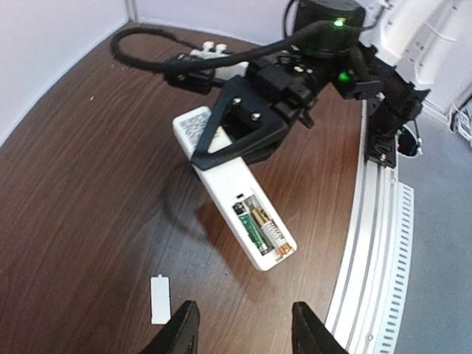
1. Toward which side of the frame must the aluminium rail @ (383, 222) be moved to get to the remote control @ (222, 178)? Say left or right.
left
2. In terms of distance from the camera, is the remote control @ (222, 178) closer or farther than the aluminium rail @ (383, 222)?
closer
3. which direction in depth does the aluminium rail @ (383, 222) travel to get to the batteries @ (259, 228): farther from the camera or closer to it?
closer
